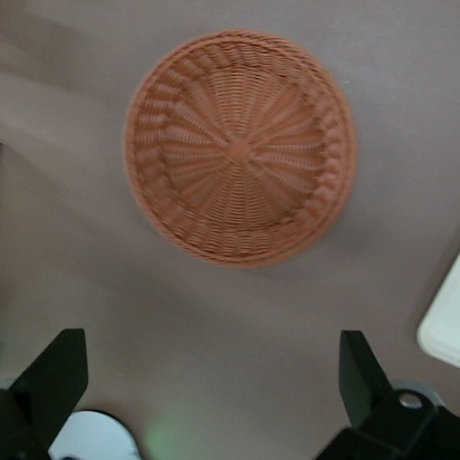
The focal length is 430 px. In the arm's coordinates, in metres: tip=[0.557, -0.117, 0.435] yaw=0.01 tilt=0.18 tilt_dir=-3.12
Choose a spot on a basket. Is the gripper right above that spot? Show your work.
Basket: at (241, 147)
Going straight down, the gripper lands at: (295, 184)
Error right in the image ≈ -0.072 m
Error up in the image ≈ 0.048 m
Image right, in the arm's axes = (cos(yaw), sin(yaw)) = (cos(0.01), sin(0.01)) = (1.000, 0.010)
Image up, in the arm's axes = (-sin(yaw), cos(yaw)) = (-0.010, 1.000)
Move = error right * image right + error up * image up = -0.072 * (1.000, 0.010) + 0.048 * (-0.010, 1.000) = (-0.072, 0.047) m
Goal = tip + move = (0.557, -0.117) + (-0.072, 0.047) = (0.485, -0.070) m
Length of the move = sqrt((-0.072)^2 + 0.047^2) = 0.086 m
Lined up (within 0.02 m)? 0.086 >= 0.02, so no
